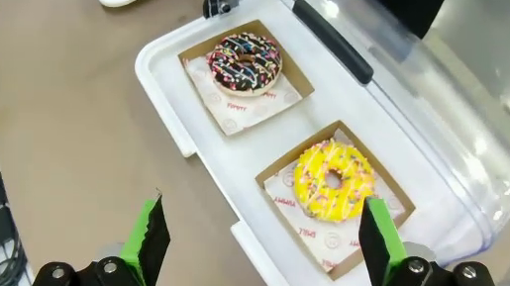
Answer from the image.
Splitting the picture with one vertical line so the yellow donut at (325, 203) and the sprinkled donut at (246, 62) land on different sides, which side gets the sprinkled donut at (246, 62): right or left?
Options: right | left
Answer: left
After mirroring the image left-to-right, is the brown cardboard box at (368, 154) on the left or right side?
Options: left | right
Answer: left
